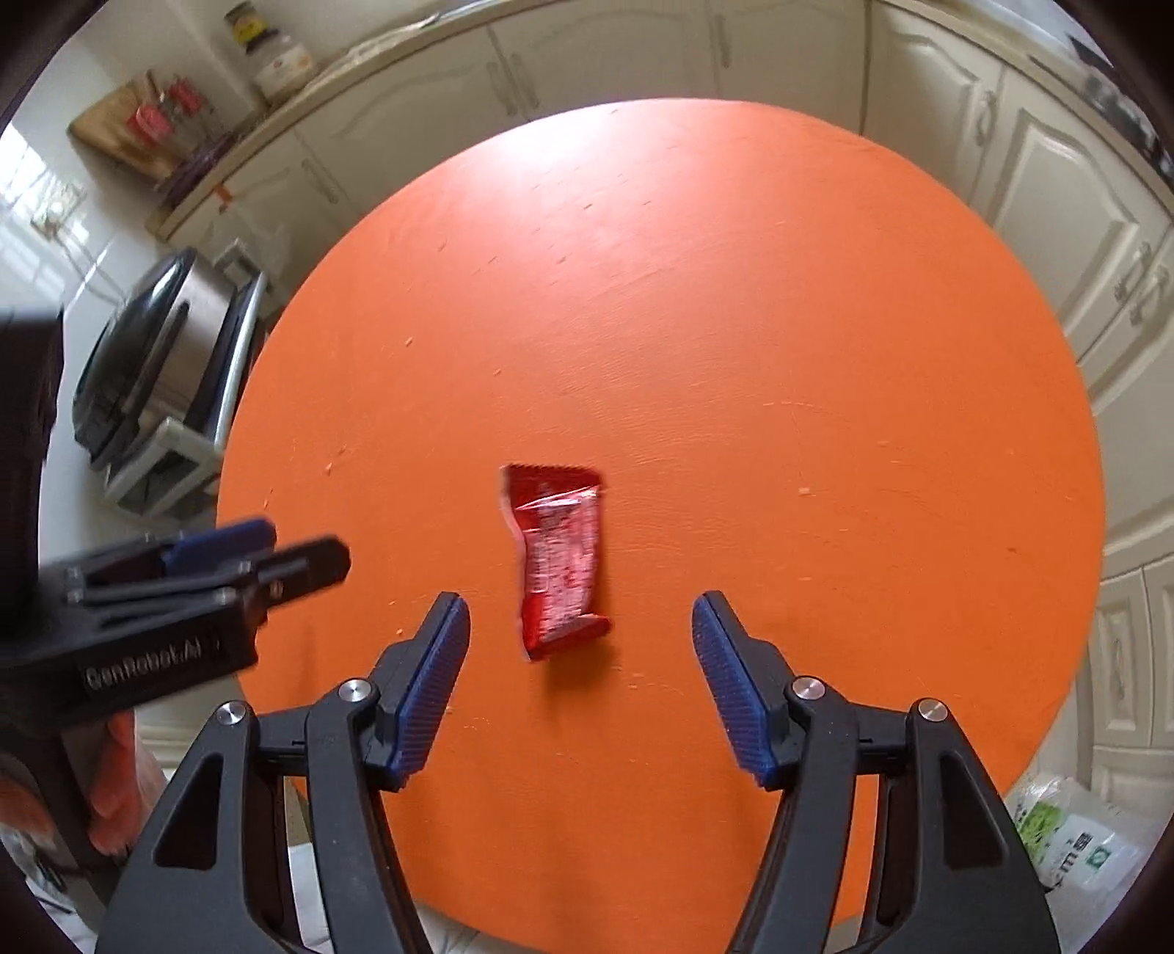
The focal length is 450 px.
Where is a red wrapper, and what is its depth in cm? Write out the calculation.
Location: (552, 505)
Edges: (551, 467), (563, 647)
Size in pixels = sqrt((563 - 551)^2 + (647 - 467)^2) = 180 px
Real size: about 6.6 cm
Distance from the camera = focal length * real size / size in pixels = 450 * 6.6 / 180 = 16.5 cm
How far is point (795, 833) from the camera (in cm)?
4.3
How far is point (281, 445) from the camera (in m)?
0.240
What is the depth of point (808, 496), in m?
0.149
